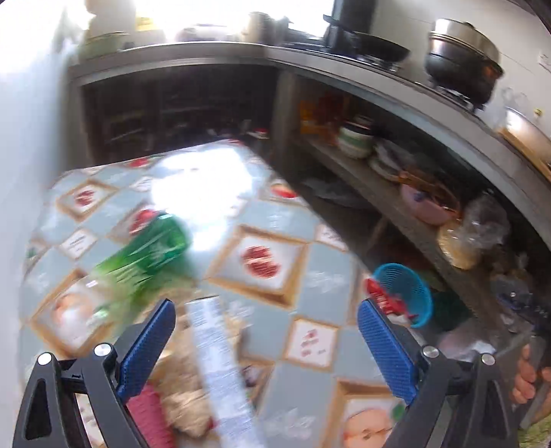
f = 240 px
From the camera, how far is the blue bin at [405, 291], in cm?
roughly 76.1 cm
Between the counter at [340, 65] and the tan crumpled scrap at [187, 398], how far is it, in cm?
roughly 91.5 cm
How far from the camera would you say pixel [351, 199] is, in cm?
roughly 126.9 cm
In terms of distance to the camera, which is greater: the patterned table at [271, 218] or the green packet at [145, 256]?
the patterned table
